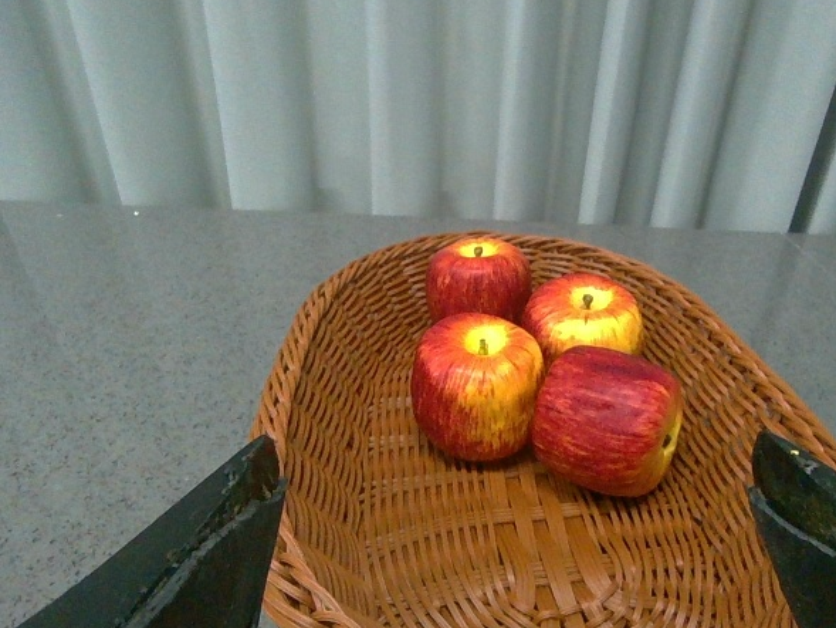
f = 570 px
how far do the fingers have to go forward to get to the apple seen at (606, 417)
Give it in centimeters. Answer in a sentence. Only counting the approach direction, the apple seen at (606, 417) is forward of the fingertip plane by 11.2 cm.
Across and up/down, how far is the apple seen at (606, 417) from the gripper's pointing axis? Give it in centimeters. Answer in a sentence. The alignment correction needed for the apple seen at (606, 417) in the end effector's frame is 5.7 cm to the right and 8.7 cm down.
